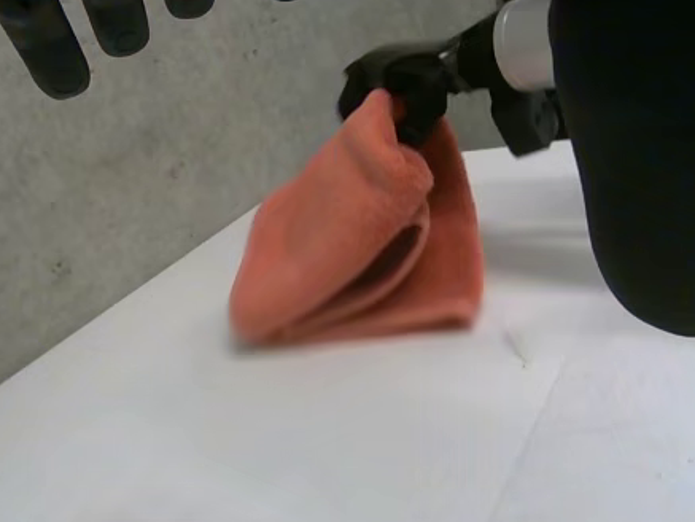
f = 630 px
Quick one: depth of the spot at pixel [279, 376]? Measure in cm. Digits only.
48.5
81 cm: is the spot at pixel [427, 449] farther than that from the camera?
No
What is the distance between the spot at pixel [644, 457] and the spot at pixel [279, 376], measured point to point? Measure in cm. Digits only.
25.9
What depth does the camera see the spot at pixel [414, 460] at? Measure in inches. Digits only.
14.3
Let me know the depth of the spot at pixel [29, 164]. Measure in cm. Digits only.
66.3
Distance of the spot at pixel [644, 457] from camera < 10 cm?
No
